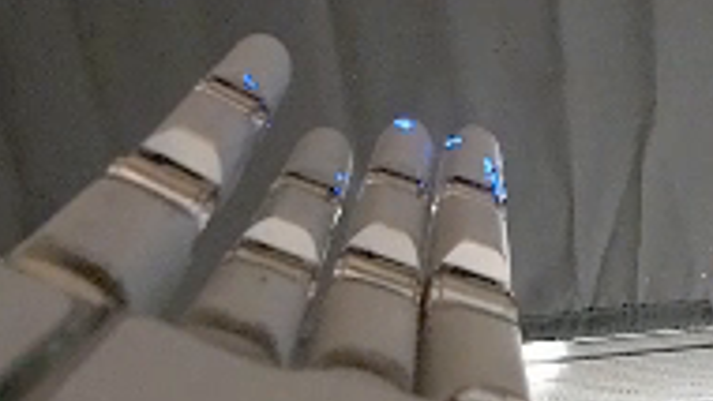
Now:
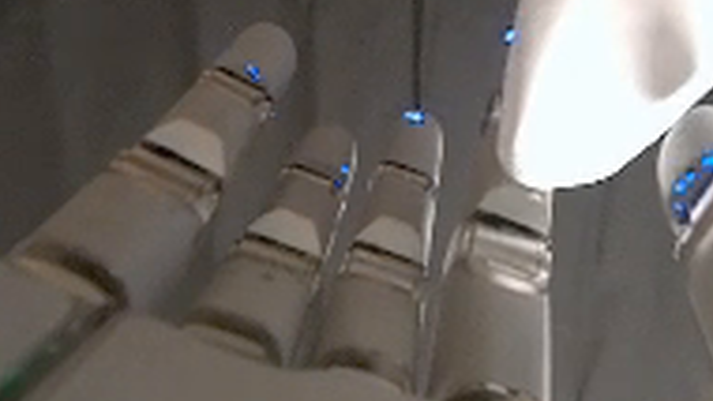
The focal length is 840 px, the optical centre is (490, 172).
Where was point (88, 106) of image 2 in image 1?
out of view
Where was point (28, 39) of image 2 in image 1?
out of view
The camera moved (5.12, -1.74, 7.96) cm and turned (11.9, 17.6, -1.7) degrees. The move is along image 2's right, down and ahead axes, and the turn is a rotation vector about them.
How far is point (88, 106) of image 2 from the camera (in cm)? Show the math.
Match in image 1: out of view, so can't triangulate
Depth: about 61.4 cm
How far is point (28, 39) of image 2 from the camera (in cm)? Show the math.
Match in image 1: out of view, so can't triangulate
Depth: about 59.3 cm
